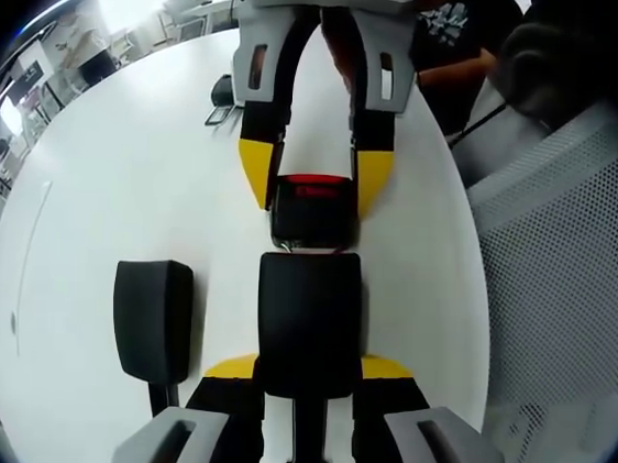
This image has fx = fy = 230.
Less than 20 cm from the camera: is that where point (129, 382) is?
yes

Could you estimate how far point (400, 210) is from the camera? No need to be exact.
16 cm

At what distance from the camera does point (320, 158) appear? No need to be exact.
18 cm

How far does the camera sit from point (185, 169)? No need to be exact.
18 cm

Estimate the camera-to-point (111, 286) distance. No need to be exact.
13 cm

